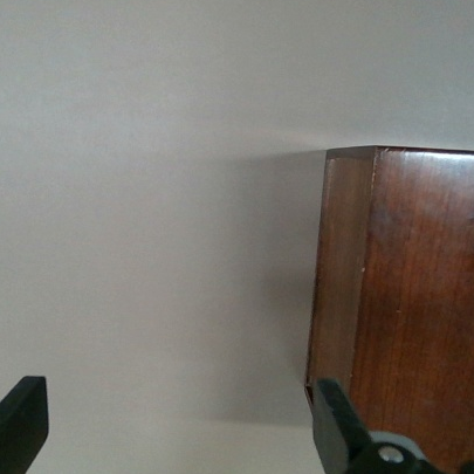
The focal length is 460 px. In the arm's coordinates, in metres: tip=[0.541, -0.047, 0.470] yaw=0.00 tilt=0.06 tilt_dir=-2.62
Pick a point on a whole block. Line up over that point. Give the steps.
Whole block: pixel (445, 316)
Spot straight below the gripper: (218, 234)
Error right in the image ≈ 0.220 m
Error up in the image ≈ -0.054 m
Image right, in the arm's axes = (cos(yaw), sin(yaw)) = (cos(0.00), sin(0.00)) = (1.000, 0.000)
Image up, in the arm's axes = (-sin(yaw), cos(yaw)) = (0.000, 1.000)
Move = error right × image right + error up × image up = 0.220 × (1.000, 0.000) + (-0.054) × (0.000, 1.000) = (0.220, -0.054) m
Goal = tip + move = (0.541, -0.047) + (0.220, -0.054) = (0.761, -0.101) m
Distance to move = √(0.220² + (-0.054)²) = 0.227 m
Lined up already (within 0.02 m)? 0.227 ≥ 0.02, so no
